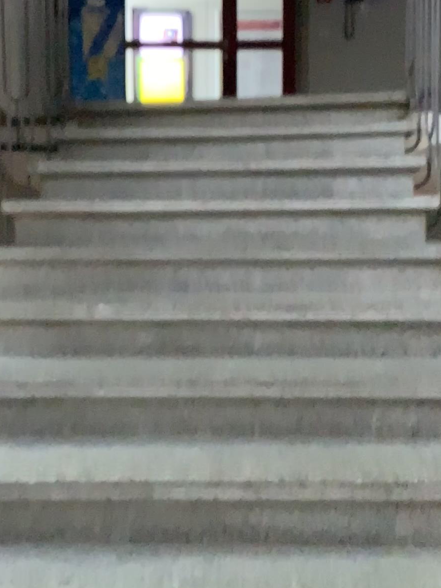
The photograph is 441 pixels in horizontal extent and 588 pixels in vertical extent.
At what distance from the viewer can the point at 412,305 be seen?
7.99 feet

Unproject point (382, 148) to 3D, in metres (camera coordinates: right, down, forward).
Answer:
(0.68, -0.62, 3.38)

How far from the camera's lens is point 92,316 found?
2.43 m

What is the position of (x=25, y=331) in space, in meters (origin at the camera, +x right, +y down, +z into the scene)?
(-0.59, 0.11, 2.41)

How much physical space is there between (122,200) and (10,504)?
1543 mm

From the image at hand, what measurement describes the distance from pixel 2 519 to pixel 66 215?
4.76 ft

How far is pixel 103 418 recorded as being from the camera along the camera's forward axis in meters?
2.13

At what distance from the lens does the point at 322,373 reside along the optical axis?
2.17 m

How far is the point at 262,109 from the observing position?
3724 mm

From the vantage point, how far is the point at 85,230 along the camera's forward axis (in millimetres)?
2980

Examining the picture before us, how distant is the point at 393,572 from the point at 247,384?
64 cm

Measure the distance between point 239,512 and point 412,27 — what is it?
1.95 metres

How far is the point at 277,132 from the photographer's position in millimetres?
3550

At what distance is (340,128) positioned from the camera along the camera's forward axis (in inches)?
139

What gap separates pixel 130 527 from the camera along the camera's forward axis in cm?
185

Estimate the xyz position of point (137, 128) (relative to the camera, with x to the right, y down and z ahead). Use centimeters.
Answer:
(-38, -75, 362)

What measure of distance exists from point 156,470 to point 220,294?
793 millimetres
